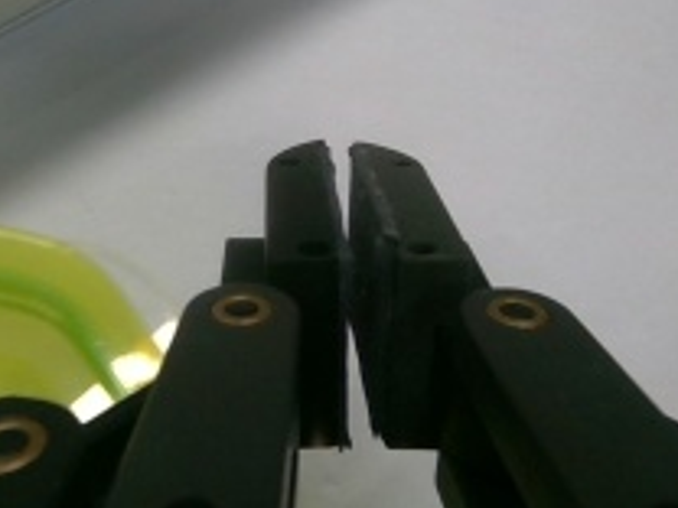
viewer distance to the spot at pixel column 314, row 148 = 4.7 in
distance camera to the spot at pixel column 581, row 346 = 2.9 in
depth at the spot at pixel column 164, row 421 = 2.4 in
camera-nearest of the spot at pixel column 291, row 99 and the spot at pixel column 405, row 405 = the spot at pixel column 405, row 405
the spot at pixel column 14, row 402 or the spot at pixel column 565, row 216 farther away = the spot at pixel column 565, row 216
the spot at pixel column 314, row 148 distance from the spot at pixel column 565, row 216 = 3.3 in
